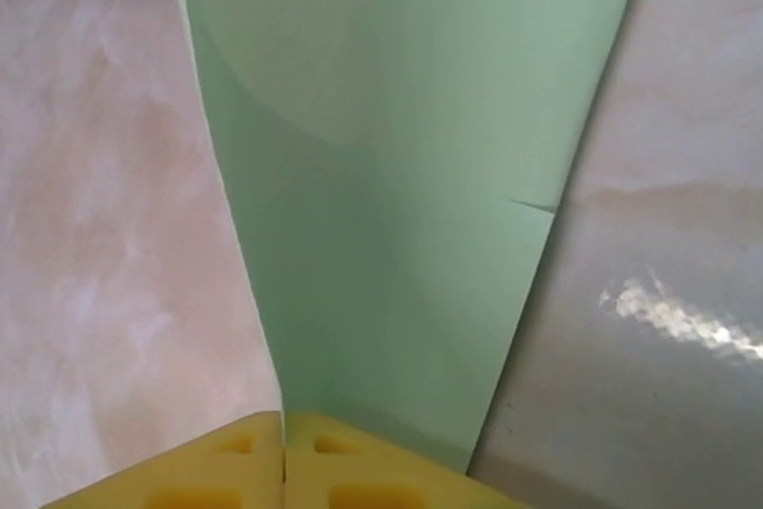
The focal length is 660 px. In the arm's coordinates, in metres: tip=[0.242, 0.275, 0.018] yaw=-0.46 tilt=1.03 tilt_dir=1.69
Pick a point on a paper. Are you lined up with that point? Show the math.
Paper: pixel (418, 77)
Spot straight below the gripper: (332, 446)
Offset right in the picture ≈ 0.026 m
Offset up in the picture ≈ 0.050 m
Picture right, in the arm's axes = (cos(yaw), sin(yaw)) = (cos(-0.46), sin(-0.46)) = (0.896, -0.444)
Picture up, in the arm's axes = (-sin(yaw), cos(yaw)) = (0.444, 0.896)
Move = offset right × picture right + offset up × picture up = 0.026 × (0.896, -0.444) + 0.050 × (0.444, 0.896) = (0.045, 0.033) m
Target = tip + move = (0.242, 0.275) + (0.045, 0.033) = (0.287, 0.308) m
Length of the move = √(0.045² + 0.033²) = 0.056 m
Lined up (within 0.02 m)? 0.056 ≥ 0.02, so no
